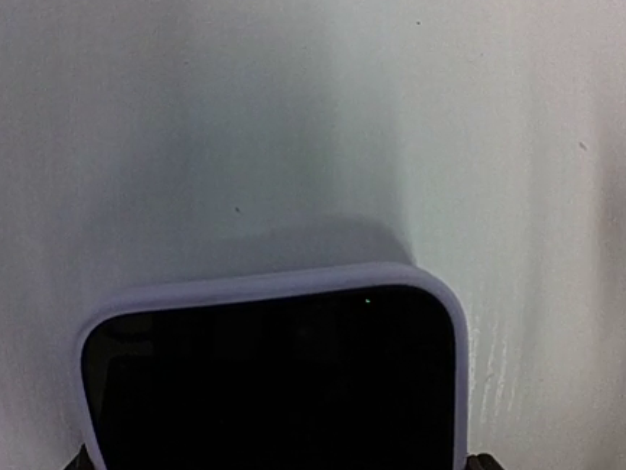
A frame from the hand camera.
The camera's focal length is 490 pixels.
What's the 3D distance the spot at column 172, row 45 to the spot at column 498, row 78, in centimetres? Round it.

7 cm.

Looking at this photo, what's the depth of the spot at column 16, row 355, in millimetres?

87 mm.

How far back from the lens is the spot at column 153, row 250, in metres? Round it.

0.09 m.

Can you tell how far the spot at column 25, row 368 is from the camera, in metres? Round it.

0.09 m.

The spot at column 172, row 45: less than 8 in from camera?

Yes.

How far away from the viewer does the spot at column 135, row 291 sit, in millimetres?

90 mm.

